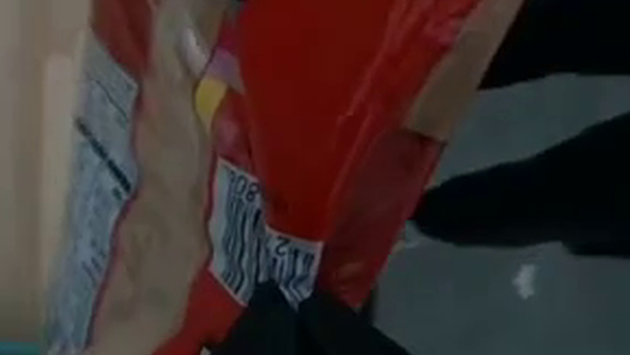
Which is closer to where the photo was taken from, the surface at (391, 138) or the surface at (49, 249)? The surface at (391, 138)
Is the surface at (271, 225) in excess of 2 inches from the lens? Answer yes or no. Yes
depth check: the surface at (9, 90) vs the surface at (214, 173), which is farther The surface at (9, 90)
the surface at (18, 86) further from lens than the surface at (131, 353)
Answer yes or no. Yes
